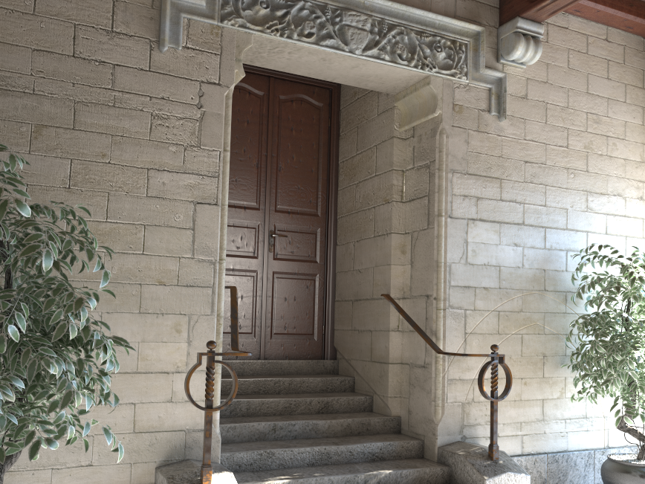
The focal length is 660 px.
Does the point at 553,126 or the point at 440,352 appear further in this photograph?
the point at 553,126

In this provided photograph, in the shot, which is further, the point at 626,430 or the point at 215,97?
the point at 626,430

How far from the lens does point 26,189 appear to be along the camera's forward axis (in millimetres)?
2897

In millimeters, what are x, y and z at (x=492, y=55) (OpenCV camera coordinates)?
(1050, -1150, 4118)

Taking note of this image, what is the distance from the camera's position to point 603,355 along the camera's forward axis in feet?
12.4

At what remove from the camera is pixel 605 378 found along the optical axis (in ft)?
12.1

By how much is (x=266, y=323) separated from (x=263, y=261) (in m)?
0.44

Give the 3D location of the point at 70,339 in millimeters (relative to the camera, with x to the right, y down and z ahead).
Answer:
(-826, 320, 2159)

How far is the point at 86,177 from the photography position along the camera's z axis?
301 cm

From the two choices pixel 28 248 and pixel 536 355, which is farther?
pixel 536 355

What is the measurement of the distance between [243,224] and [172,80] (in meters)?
1.52

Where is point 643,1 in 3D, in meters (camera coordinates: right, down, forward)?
(2.17, -1.62, 4.51)

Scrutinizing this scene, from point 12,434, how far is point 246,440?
170 centimetres

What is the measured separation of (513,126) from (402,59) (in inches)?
34.2

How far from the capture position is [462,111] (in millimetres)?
3979

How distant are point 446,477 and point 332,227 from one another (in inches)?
78.8

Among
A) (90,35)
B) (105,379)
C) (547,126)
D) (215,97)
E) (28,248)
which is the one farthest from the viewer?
(547,126)

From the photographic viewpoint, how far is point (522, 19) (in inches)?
158

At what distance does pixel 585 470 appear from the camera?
13.5ft

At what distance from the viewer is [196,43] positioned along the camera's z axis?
10.8 ft

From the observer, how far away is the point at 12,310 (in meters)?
2.19

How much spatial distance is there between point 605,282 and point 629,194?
25.9 inches

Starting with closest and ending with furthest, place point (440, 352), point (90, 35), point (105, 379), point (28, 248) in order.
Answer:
point (28, 248), point (105, 379), point (90, 35), point (440, 352)
